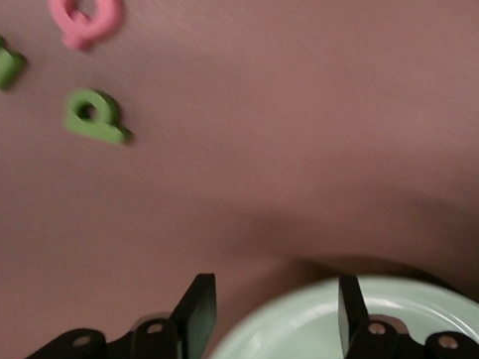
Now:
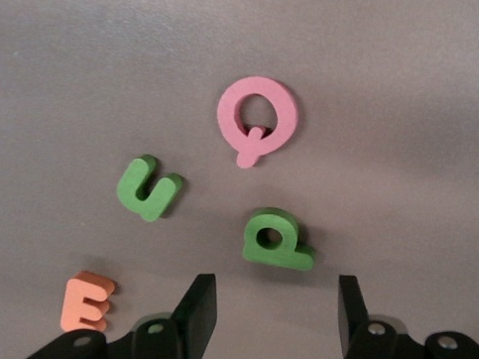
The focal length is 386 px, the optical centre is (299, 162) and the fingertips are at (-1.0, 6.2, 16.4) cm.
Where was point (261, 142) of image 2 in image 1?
[84, 27]
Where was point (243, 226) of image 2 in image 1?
[66, 100]
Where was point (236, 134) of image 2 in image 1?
[64, 17]
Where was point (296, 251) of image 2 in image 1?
[109, 127]
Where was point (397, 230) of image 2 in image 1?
[198, 115]
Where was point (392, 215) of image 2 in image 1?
[192, 102]
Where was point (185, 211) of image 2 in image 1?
[20, 83]
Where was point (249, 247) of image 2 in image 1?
[70, 119]
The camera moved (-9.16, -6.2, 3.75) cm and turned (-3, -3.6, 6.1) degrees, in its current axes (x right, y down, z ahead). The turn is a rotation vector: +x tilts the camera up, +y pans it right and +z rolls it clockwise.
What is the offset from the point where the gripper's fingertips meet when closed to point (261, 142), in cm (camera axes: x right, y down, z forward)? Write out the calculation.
Match in image 1: (84, 27)
Lens distortion: small
Corrected for the turn = (84, 27) rotated by (3, 3.6, -6.1) degrees = (97, 31)
Parallax in x = 97 - 261 = -164 px
Pixels from centre = 97 - 299 = -202 px
Depth = (focal length * move right - pixels from centre * move ahead) / parallax = (386 * (-9.16) - (-202) * 3.75) / (-164) = (-3535.76 - (-757.5)) / (-164) = -2778.26 / (-164) = 16.9 cm
Right of the camera = (x - centre x) * depth / focal length = (261 - 299) * 16.9 / 386 = -1.7 cm
Down from the camera = (y - centre y) * depth / focal length = (142 - 162) * 16.9 / 386 = -0.9 cm
Offset = (right, down, depth) - fingertips = (-1.7, -0.9, 16.9) - (-1.0, 6.2, 16.4) = (-0.7, -7.1, 0.5) cm
Would closing now pinch that exact spot? no
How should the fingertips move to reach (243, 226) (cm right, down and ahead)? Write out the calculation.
Match in image 1: (66, 100)
Lens distortion: small
Corrected for the turn = (66, 100) rotated by (3, 3.6, -6.1) degrees = (90, 105)
Parallax in x = 90 - 243 = -153 px
Pixels from centre = 90 - 299 = -209 px
Depth = (focal length * move right - pixels from centre * move ahead) / parallax = (386 * (-9.16) - (-209) * 3.75) / (-153) = (-3535.76 - (-783.75)) / (-153) = -2752.01 / (-153) = 18.0 cm
Right of the camera = (x - centre x) * depth / focal length = (243 - 299) * 18.0 / 386 = -2.6 cm
Down from the camera = (y - centre y) * depth / focal length = (226 - 162) * 18.0 / 386 = 3.0 cm
Offset = (right, down, depth) - fingertips = (-2.6, 3.0, 18.0) - (-1.0, 6.2, 16.4) = (-1.6, -3.2, 1.6) cm
Would closing now pinch that exact spot? no
